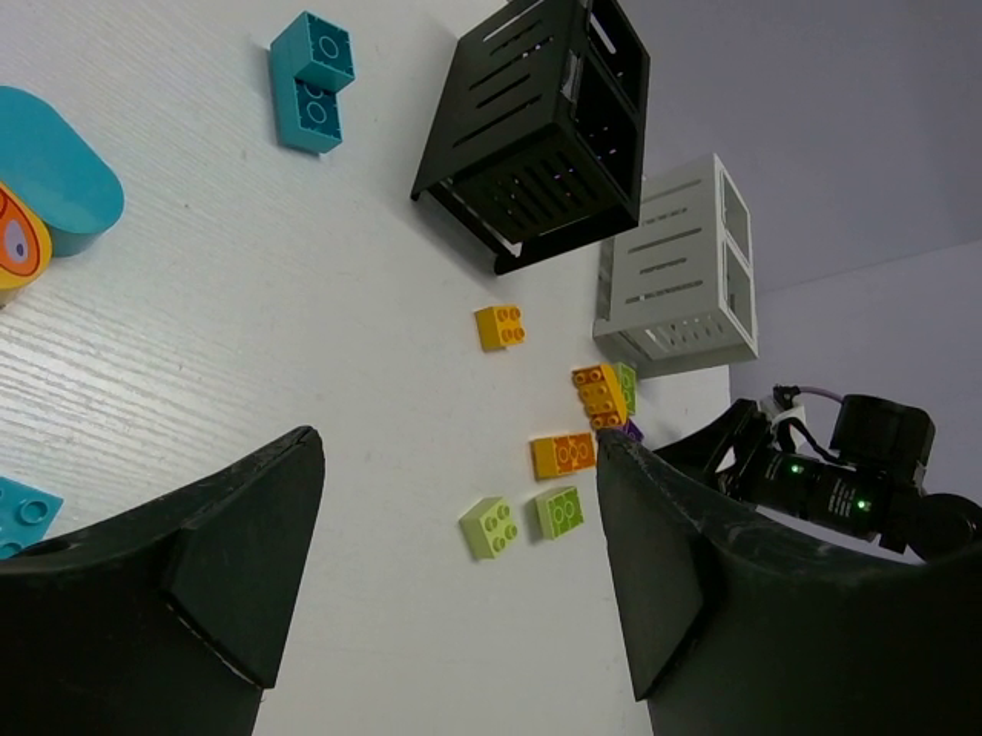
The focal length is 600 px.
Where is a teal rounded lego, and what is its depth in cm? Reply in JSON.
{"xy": [52, 169], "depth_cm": 23.8}
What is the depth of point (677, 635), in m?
0.087
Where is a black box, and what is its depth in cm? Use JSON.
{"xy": [533, 154], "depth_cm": 39.5}
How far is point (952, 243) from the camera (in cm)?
84.2
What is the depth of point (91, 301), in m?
0.269
